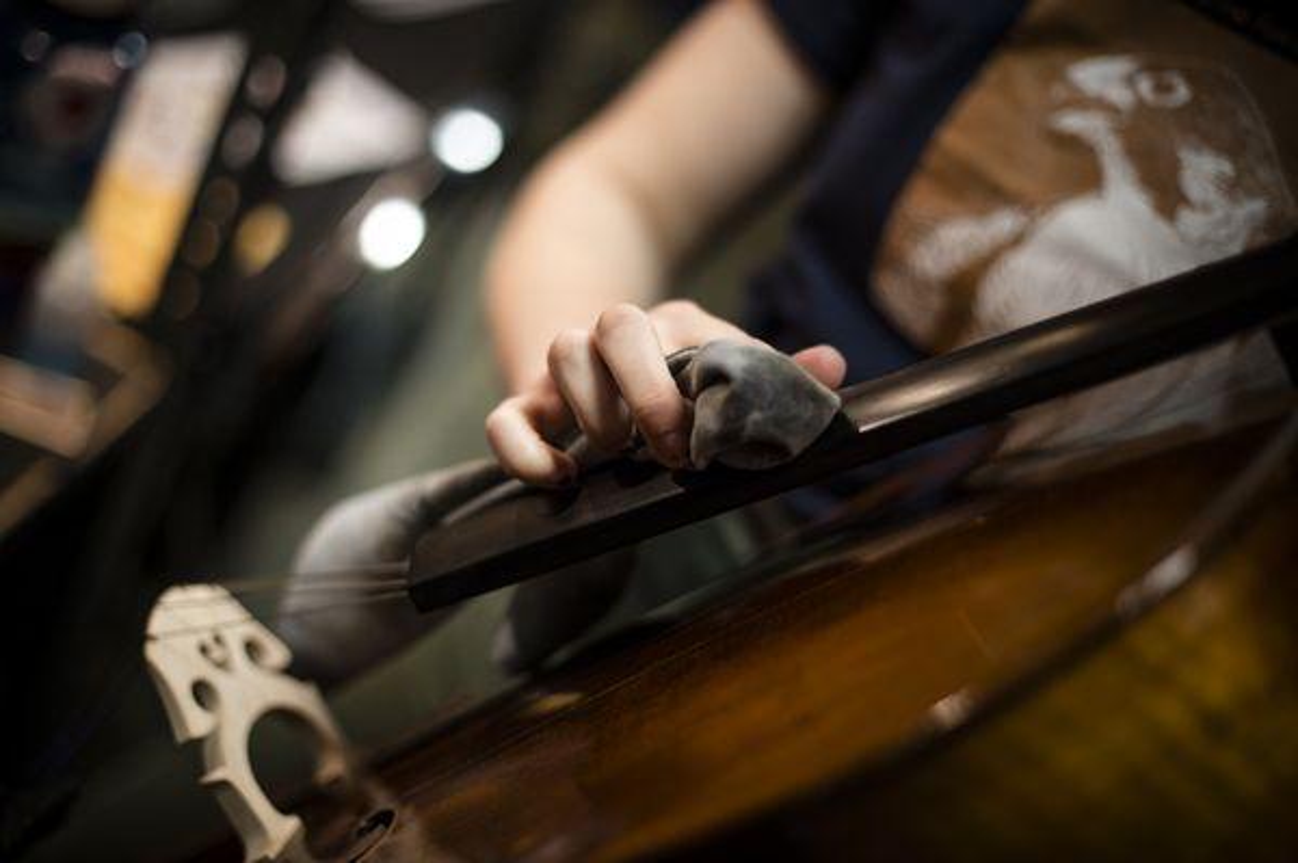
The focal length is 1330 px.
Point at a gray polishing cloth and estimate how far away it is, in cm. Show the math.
Position in the image: (563, 600)
Endpoints: (286, 639), (823, 388)
Span in pixels = sqrt((823 - 286)**2 + (639 - 388)**2) = 593 px
Physical span ~ 19.0 cm
Distance = focal length * physical span / span in pixels = 1330 * 19.0 / 593 = 42.6 cm
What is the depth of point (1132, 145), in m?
0.443
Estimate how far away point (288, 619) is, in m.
0.487
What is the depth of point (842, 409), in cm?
33.0
